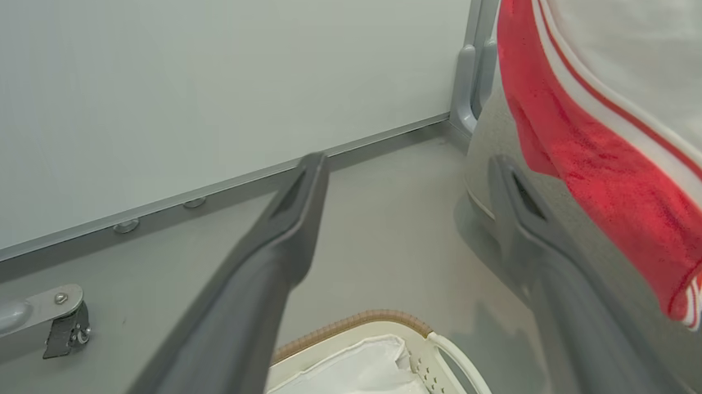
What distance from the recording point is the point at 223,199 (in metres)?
0.784

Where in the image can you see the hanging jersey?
(609, 174)

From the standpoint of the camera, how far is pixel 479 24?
0.745 meters

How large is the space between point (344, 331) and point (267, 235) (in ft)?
1.262

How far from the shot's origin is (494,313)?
60.3 centimetres

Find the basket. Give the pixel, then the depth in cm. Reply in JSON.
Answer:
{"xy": [363, 321], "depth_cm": 44.3}

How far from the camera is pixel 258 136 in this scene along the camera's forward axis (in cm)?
67.6

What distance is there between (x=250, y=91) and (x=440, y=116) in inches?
16.89

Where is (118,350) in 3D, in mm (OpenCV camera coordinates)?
(-307, 202, 583)

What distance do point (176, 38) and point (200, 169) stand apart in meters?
0.218

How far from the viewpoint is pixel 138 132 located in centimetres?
58.1

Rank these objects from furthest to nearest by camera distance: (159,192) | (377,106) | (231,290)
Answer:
(377,106)
(159,192)
(231,290)

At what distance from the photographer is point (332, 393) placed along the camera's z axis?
1.537 feet

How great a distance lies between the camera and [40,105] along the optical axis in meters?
0.502

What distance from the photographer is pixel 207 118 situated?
0.614 meters

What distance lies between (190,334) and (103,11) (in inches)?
21.02

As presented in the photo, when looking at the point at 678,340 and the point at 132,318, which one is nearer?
the point at 678,340

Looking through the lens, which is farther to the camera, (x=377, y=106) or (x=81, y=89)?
(x=377, y=106)

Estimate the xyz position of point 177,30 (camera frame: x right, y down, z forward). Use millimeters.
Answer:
(-224, -216, 515)
